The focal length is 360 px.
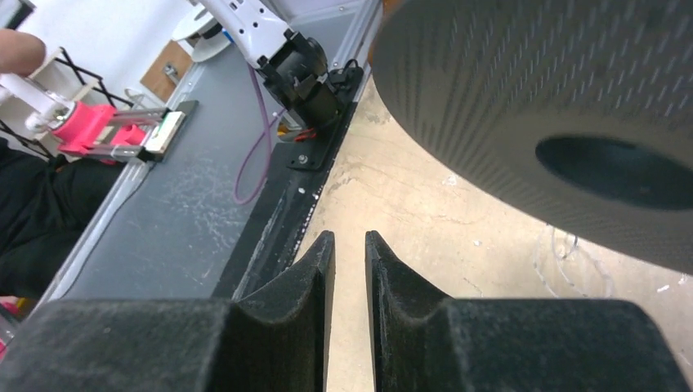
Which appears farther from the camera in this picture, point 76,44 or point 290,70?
point 76,44

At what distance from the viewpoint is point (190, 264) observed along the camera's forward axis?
558mm

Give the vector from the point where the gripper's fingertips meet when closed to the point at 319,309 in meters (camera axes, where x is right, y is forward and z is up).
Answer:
(-0.007, -0.058, -0.013)

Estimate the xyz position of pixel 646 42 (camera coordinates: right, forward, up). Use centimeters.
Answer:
(5.2, 6.2, 2.8)

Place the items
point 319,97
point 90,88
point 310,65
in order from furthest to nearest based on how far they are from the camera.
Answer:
1. point 90,88
2. point 319,97
3. point 310,65

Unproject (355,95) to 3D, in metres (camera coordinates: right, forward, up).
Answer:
(0.003, 0.573, 0.171)

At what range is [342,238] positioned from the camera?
454 mm

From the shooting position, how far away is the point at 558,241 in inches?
13.15

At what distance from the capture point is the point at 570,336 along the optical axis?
0.105ft

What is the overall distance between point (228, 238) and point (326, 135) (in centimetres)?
21.8

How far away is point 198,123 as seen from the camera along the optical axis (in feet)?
2.514

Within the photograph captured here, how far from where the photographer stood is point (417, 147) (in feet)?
1.527

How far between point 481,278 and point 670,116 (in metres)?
0.302

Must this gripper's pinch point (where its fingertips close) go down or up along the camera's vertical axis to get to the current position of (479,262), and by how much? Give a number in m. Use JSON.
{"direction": "down", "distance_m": 0.047}

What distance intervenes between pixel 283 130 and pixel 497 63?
52.7 cm

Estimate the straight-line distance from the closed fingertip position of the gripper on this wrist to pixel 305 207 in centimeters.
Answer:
36.2

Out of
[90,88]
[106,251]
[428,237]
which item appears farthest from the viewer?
[90,88]

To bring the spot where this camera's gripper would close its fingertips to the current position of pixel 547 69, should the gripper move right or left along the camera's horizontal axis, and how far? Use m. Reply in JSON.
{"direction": "right", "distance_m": 0.045}

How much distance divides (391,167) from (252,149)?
0.913 ft

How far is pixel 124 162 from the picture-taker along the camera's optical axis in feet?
2.813

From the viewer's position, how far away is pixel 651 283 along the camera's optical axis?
0.287m

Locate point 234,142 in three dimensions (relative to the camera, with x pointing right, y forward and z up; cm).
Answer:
(-22.1, 66.3, 11.1)

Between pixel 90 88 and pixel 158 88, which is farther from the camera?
pixel 158 88

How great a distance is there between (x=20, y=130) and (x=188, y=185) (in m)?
1.948

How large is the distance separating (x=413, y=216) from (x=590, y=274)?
0.604 feet

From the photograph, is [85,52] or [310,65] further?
[85,52]

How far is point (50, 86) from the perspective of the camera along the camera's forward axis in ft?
6.657
